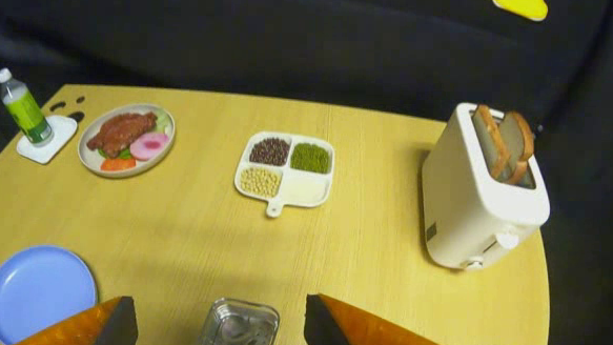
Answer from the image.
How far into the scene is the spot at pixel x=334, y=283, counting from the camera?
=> 43.9 cm
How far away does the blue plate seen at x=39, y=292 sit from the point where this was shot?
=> 37.0 cm
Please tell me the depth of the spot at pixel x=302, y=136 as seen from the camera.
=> 64.0 cm
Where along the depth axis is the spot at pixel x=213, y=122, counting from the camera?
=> 68.3 cm
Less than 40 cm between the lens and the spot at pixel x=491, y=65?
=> no
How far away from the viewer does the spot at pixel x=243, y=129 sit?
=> 67.1 cm
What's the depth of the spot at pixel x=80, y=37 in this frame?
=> 65.9 cm
